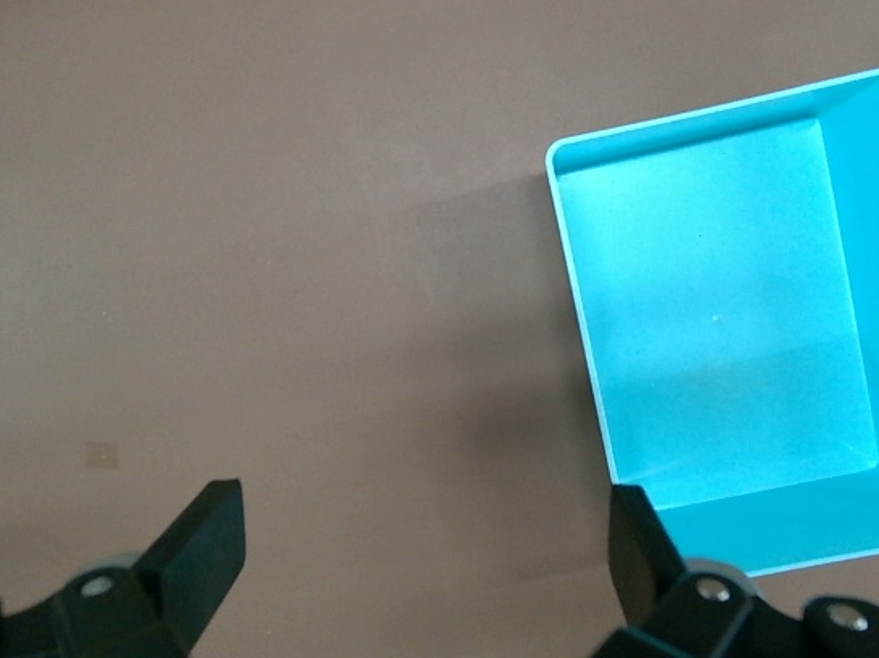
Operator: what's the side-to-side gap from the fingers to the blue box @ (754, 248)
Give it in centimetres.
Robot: 24.3 cm right
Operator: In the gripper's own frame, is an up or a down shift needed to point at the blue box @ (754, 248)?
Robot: up
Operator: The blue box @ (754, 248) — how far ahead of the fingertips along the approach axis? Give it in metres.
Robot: ~0.347 m
